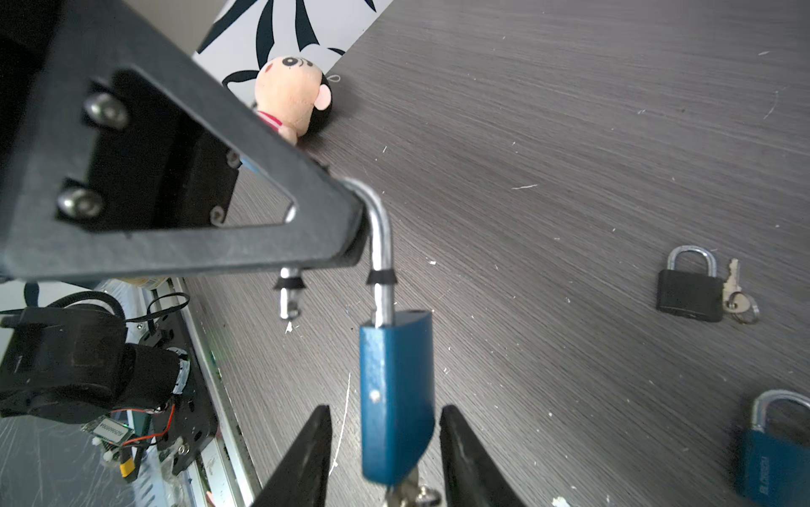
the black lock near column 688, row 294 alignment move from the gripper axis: right: 21.3 centimeters, down: 2.3 centimeters
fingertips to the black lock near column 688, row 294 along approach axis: 10.1 centimeters
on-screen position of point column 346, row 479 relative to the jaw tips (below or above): below
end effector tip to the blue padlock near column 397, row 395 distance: 2.9 centimeters
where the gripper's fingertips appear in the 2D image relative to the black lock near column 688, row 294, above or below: below
